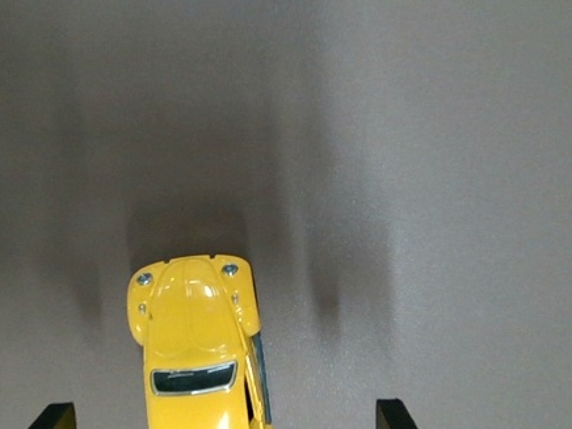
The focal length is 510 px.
If you stretched a string from the point at column 352, row 47 straight to the point at column 554, row 331, how long would it be?
0.135 m
If you stretched a string from the point at column 99, row 46 straight to the point at column 274, row 134, how long would it be?
0.072 m
If you stretched a string from the point at column 168, row 116 straight to the point at column 226, row 417, how long would it be?
0.109 m
Given 0.094 m, is the point at column 352, row 47 nearer the camera than that?
nope
Identify the one closer to the camera: the point at column 554, row 331 or the point at column 226, row 417.
the point at column 226, row 417
0.1 m — is the point at column 274, row 134 closer than that to the camera?
nope
Can you tell how far the point at column 463, row 360 is from the camera?
0.203 m
The point at column 99, row 46 — depth?
0.184 m
